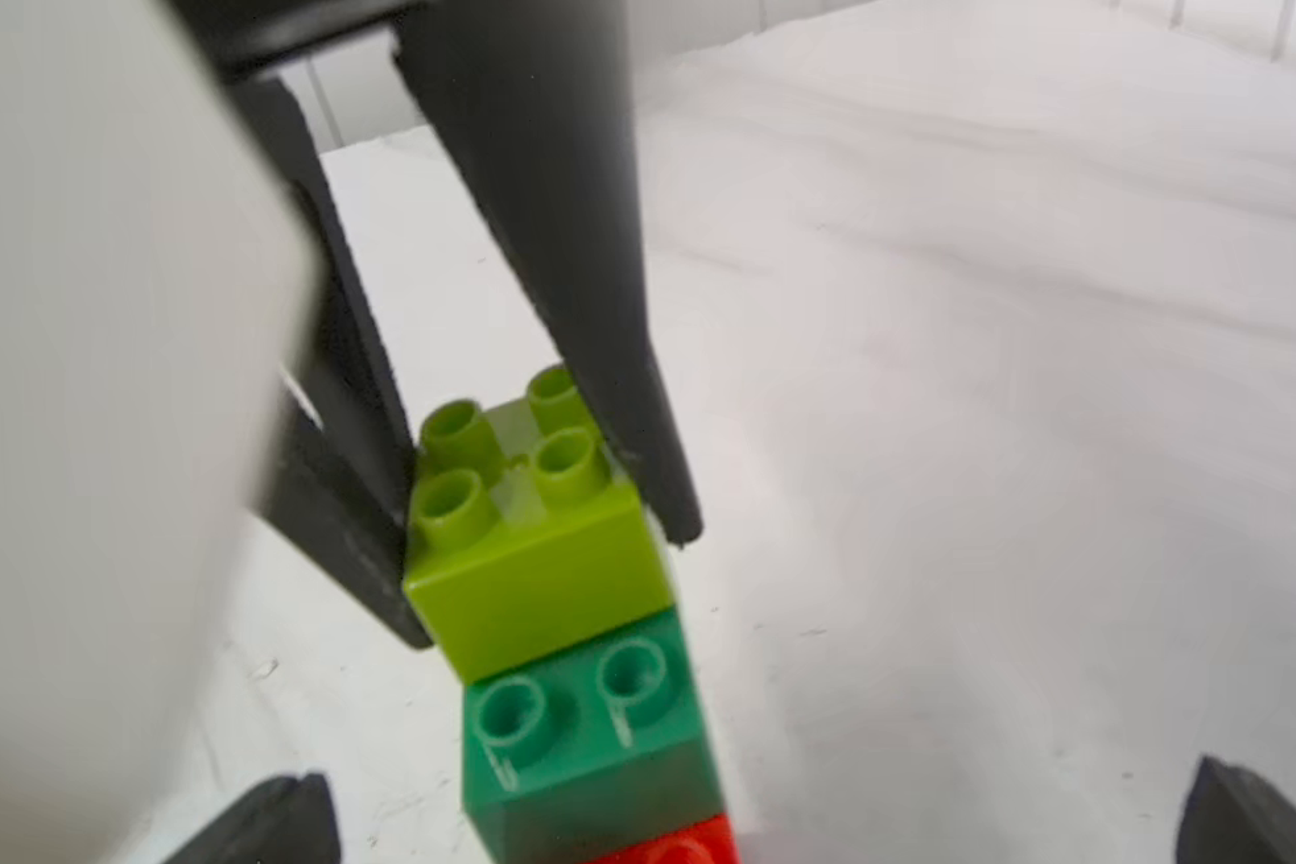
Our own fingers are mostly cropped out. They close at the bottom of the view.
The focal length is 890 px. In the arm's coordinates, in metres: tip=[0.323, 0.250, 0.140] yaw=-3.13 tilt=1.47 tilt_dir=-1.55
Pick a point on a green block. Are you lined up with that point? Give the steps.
Green block: at (586, 731)
Going straight down, the gripper lands: below the image
Offset right in the image ≈ -0.024 m
Offset up in the image ≈ 0.021 m
Image right, in the arm's axes = (cos(yaw), sin(yaw)) = (cos(-3.13), sin(-3.13)) = (-1.000, -0.012)
Image up, in the arm's axes = (-sin(yaw), cos(yaw)) = (0.012, -1.000)
Move = offset right × image right + offset up × image up = -0.024 × (-1.000, -0.012) + 0.021 × (0.012, -1.000) = (0.024, -0.021) m
Target = tip + move = (0.323, 0.250) + (0.024, -0.021) = (0.347, 0.229) m
Length of the move = √(0.024² + (-0.021)²) = 0.032 m
Lined up (within 0.02 m)? 0.032 ≥ 0.02, so no
